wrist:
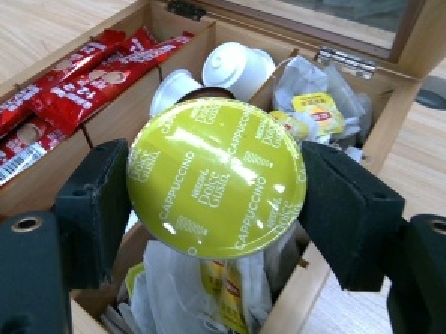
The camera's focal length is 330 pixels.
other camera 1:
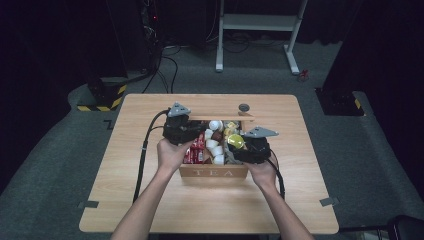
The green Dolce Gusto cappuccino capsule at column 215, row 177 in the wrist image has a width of 47mm.
